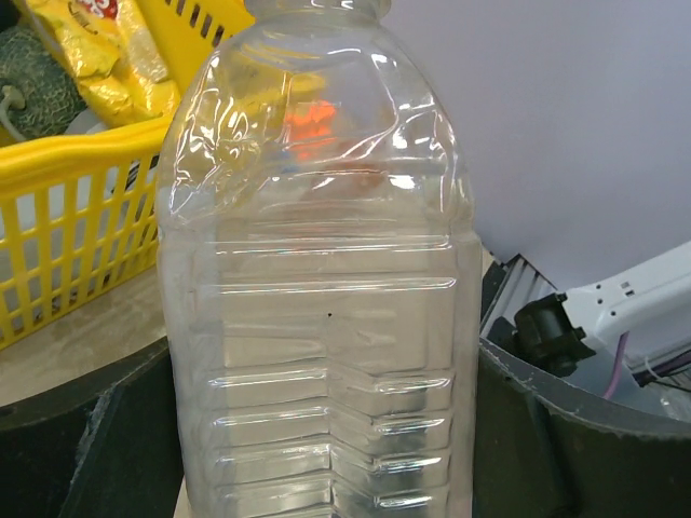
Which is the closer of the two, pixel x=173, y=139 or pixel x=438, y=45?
Pixel x=173, y=139.

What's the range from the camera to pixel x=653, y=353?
Around 0.744 metres.

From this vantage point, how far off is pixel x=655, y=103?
Around 0.586 metres.

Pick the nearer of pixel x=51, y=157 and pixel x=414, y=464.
Pixel x=414, y=464.

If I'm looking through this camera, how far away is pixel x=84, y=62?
Around 0.306 metres.

